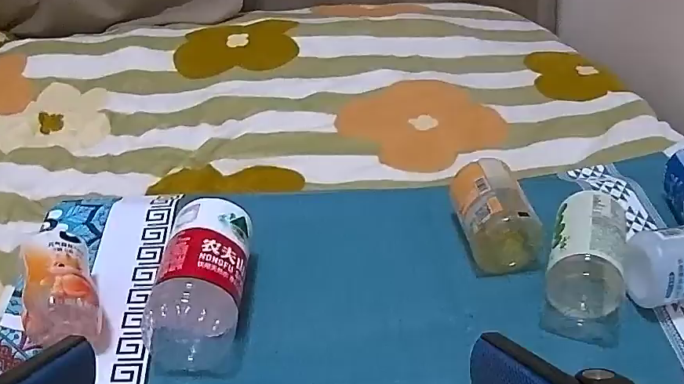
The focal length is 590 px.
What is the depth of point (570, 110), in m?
0.950
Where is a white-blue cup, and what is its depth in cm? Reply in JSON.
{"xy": [678, 263], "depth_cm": 35.8}
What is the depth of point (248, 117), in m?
1.002
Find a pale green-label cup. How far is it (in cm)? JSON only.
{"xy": [583, 263], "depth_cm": 36.7}
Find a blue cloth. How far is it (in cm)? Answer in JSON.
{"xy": [355, 328], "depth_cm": 40.8}
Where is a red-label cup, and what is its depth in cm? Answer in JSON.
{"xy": [200, 284], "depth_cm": 37.3}
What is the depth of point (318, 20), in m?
1.277
